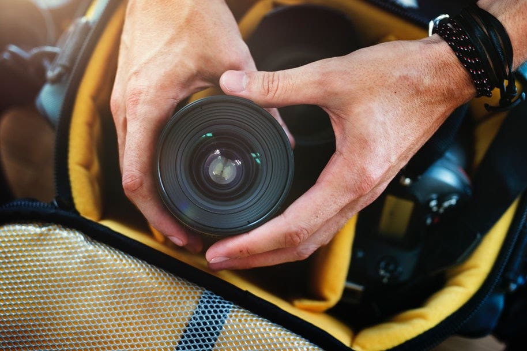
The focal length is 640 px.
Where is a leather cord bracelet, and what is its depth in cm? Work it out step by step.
Location: (482, 52)
Edge pixels: (458, 14), (515, 105)
Span in the image = sqrt((515 - 458)^2 + (105 - 14)^2) = 107 px
Actual span ≈ 6.2 cm
Depth = focal length * actual span / span in the image = 640 * 6.2 / 107 = 37.1 cm
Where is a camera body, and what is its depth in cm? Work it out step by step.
Location: (405, 224)
Edge pixels: (344, 298), (464, 150)
Span in the image = sqrt((464 - 344)^2 + (298 - 150)^2) = 191 px
Actual span ≈ 13.7 cm
Depth = focal length * actual span / span in the image = 640 * 13.7 / 191 = 45.9 cm
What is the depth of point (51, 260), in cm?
36.9
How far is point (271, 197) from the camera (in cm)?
36.0
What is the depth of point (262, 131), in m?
0.359
